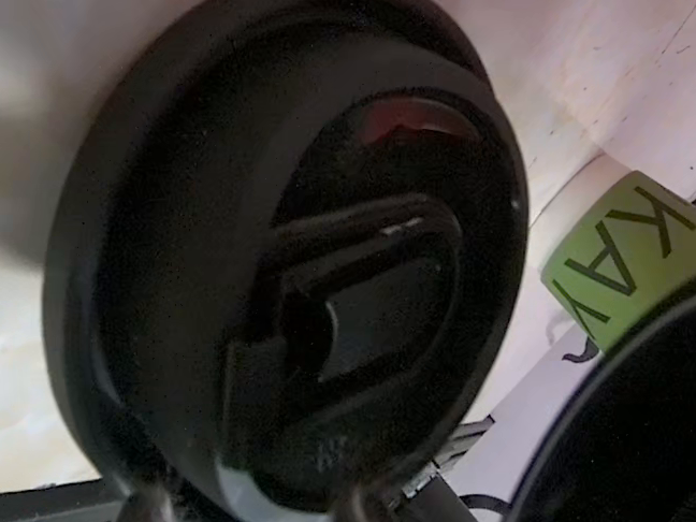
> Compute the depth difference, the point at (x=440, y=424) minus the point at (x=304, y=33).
about 4.8 cm
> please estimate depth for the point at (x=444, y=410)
about 15.0 cm
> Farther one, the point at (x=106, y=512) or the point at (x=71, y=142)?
the point at (x=106, y=512)
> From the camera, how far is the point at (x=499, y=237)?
about 14.5 cm
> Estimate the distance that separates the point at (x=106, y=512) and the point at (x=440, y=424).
about 11.0 cm
